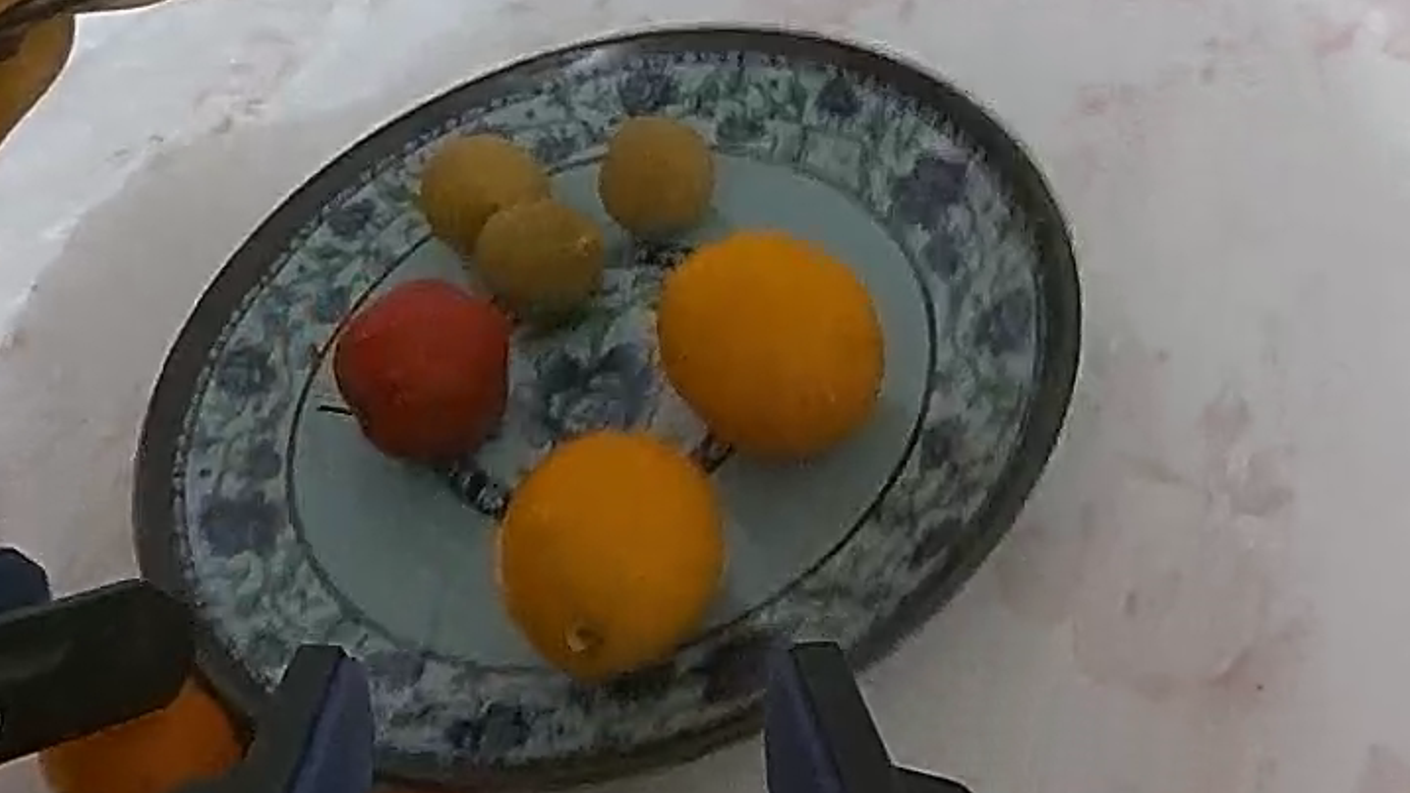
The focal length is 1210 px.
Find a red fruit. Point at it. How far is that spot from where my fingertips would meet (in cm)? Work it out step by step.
Where the fingertips would meet: at (581, 699), depth ≈ 12.9 cm
Red fruit: at (413, 363), depth ≈ 20.7 cm
Ahead = object depth − fingertip depth = 20.7 − 12.9 = 7.8 cm
Right of the fingertips ≈ -2.8 cm
Down from the fingertips ≈ -3.7 cm
Straight-line distance = √(ahead² + right² + down²) = √(7.8² + (-2.8)² + (-3.7)²) = 9.1 cm
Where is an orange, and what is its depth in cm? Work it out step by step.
Position in the image: (773, 345)
Opposite edges: (698, 250), (848, 433)
Size in the image = √((848 − 698)² + (433 − 250)²) = 237 px
Real size ≈ 3.8 cm
Depth = focal length × real size ÷ size in the image = 1210 × 3.8 ÷ 237 = 19.4 cm
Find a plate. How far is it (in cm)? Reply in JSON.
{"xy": [272, 514], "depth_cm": 22.2}
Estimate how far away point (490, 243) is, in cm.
22.9
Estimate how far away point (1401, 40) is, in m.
0.215
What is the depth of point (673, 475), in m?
0.168
